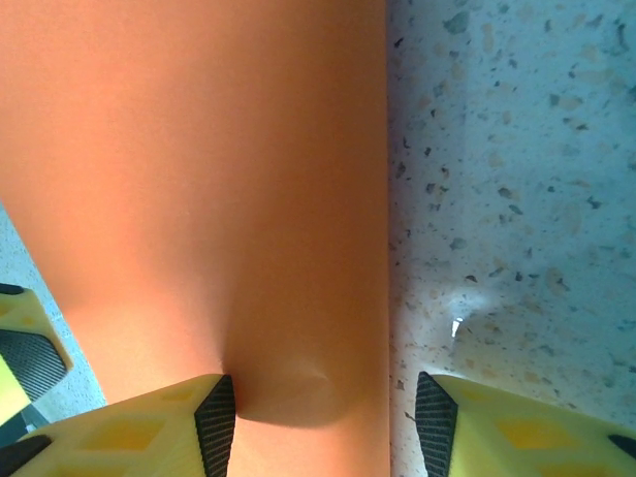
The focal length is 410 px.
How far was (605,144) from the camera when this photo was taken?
0.066 m

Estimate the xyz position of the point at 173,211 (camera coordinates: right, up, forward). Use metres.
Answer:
(-0.026, 0.005, 0.074)

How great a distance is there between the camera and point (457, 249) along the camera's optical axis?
8.8 cm

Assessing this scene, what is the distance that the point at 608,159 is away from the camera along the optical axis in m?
0.067

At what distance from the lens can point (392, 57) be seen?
0.085 m

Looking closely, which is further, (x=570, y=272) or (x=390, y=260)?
(x=390, y=260)

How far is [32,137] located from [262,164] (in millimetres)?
43

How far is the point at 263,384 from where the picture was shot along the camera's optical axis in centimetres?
8.6

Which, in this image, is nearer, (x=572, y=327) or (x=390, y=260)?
(x=572, y=327)

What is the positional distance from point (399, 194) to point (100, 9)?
6.6cm

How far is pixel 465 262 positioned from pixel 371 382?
34 mm

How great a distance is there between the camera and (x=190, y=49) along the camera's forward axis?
0.062 meters

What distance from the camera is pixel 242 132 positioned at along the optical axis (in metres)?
0.066

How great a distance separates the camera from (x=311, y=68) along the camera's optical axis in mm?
61

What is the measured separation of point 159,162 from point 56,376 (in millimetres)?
103

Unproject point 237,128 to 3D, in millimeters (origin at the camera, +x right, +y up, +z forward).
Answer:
(-13, 18, 66)

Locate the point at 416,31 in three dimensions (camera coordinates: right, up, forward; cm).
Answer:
(2.0, 4.1, 8.0)

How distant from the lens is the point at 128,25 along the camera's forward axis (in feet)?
0.204

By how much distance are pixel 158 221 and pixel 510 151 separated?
0.068 metres

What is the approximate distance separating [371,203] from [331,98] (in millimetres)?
21

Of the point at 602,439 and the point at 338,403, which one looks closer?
the point at 602,439
